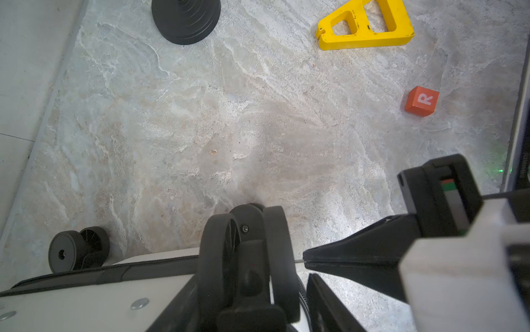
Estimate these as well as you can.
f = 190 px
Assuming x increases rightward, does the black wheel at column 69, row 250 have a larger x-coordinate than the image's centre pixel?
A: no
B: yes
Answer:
A
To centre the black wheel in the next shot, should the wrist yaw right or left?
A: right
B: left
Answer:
B
